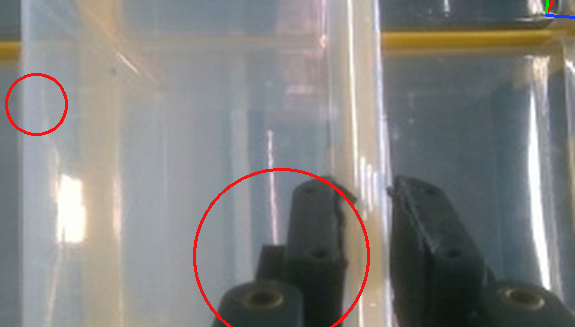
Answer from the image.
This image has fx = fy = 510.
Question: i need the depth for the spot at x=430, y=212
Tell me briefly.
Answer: Around 8.1 cm.

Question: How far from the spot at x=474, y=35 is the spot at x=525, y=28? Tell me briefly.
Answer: I'd say 2.3 cm.

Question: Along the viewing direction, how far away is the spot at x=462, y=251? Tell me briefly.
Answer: Approximately 7.0 cm.

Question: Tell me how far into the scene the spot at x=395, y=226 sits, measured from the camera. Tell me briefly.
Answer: Close to 8.7 cm.

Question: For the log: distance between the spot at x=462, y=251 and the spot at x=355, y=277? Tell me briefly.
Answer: I get 2.3 cm.

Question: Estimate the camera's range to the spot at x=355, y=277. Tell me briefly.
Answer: I'd estimate 8.7 cm.

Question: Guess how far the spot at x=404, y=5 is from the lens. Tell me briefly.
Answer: 19.8 cm.

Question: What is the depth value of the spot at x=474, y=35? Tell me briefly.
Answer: About 19.0 cm.

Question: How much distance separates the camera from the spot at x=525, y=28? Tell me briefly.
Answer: Maybe 19.4 cm.

